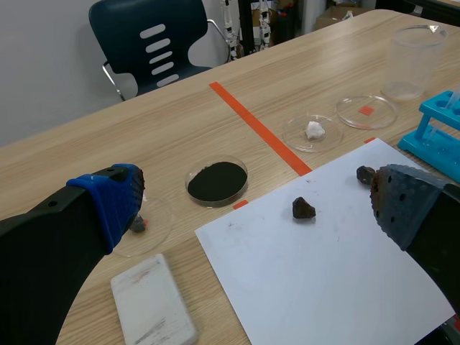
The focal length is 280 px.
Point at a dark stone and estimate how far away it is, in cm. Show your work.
Position in the image: (302, 210)
Edge pixels: (292, 208), (314, 208)
Size in the image = 314 − 292 = 22 px
Real size ≈ 2.4 cm
Distance = focal length × real size ÷ size in the image = 280 × 2.4 ÷ 22 = 30.5 cm
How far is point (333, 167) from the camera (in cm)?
38.3
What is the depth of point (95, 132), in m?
0.531
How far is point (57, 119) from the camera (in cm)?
105.6
